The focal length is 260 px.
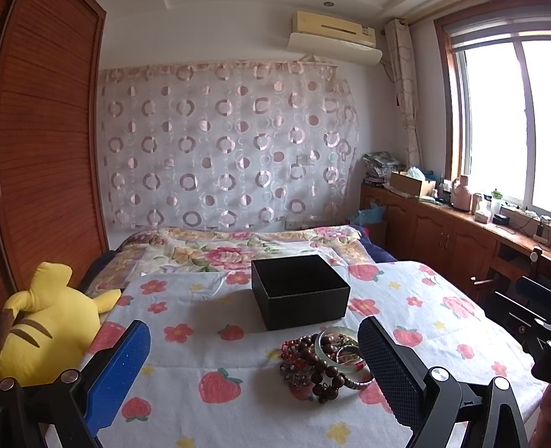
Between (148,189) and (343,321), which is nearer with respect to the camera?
(343,321)

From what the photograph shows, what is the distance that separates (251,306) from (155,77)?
218.1 centimetres

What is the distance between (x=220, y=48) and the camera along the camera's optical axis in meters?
1.83

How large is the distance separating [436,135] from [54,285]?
2.56 meters

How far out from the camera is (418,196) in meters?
1.72

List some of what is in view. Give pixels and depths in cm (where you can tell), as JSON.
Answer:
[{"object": "open black box", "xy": [298, 292]}, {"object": "strawberry-print cloth", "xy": [238, 425], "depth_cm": 19.7}, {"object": "yellow plush toy", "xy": [45, 324], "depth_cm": 39.1}, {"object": "wooden wardrobe", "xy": [3, 172]}]

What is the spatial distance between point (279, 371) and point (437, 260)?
1.61 meters

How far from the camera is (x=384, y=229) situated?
6.663 ft

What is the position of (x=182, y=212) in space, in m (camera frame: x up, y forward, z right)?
(0.109, 2.143, -0.803)

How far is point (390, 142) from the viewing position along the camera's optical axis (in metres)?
2.38

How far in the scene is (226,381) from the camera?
0.830ft

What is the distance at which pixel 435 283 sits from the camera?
48.1 centimetres

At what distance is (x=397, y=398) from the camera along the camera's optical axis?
0.215ft

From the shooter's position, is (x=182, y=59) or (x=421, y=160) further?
(x=421, y=160)

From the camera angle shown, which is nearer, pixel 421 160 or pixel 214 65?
pixel 214 65

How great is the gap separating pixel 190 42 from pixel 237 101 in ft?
2.40

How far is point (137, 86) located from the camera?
175.6cm

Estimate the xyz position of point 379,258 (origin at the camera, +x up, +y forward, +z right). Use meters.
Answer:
(-0.171, 1.270, 0.544)
